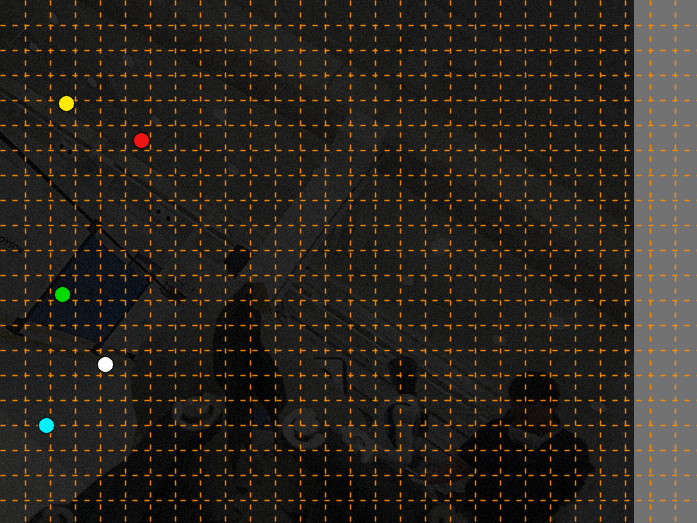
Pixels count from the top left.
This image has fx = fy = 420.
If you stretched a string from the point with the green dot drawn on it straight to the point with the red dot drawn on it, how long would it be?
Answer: 15.8 feet.
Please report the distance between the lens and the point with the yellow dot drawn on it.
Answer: 23.6 feet.
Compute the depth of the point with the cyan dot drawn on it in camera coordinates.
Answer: 6.5 feet.
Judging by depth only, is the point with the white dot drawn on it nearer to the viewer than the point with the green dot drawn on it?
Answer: No.
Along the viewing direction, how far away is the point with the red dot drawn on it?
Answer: 24.0 feet.
